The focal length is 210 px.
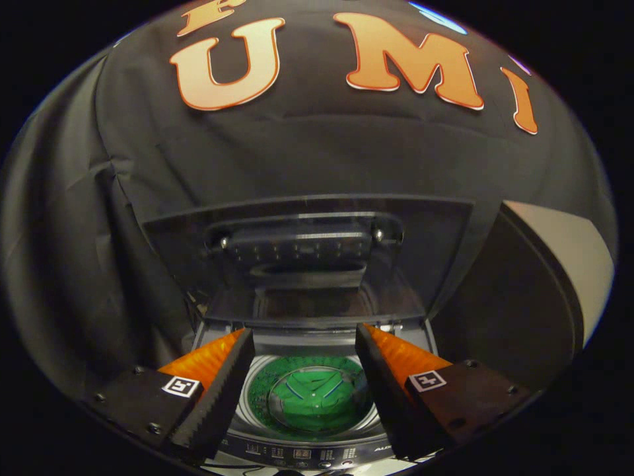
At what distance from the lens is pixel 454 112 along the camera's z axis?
0.364 metres

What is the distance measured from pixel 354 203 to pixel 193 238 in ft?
0.583

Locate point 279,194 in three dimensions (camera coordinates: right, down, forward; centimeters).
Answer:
(-10.6, -14.3, 58.6)

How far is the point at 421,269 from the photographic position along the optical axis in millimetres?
259

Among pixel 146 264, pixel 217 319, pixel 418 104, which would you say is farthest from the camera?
pixel 146 264

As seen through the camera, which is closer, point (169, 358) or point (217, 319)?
point (217, 319)

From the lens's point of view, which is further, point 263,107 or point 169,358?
point 169,358

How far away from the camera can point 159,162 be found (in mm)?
499

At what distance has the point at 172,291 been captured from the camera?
71.7 cm

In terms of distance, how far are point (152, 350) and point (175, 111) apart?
1.036 meters

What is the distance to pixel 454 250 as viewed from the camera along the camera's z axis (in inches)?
9.37

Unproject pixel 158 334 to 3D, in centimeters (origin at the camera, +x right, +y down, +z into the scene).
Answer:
(-71.7, 51.2, 66.8)

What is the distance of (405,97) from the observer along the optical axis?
0.366 m

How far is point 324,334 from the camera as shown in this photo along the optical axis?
0.350 m

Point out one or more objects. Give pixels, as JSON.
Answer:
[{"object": "raised see-through lid", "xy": [307, 254]}, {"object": "washing machine", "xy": [270, 347]}, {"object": "control strip", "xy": [304, 455]}]

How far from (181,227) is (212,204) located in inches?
18.91

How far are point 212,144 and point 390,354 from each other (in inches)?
24.86

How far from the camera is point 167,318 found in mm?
725
